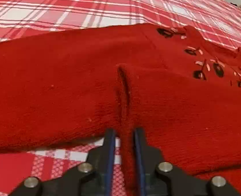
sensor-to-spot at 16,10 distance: 0.227 m
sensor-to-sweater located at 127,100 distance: 0.147 m
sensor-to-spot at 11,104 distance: 0.123 m
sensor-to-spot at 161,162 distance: 0.084 m
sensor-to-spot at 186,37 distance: 0.277 m
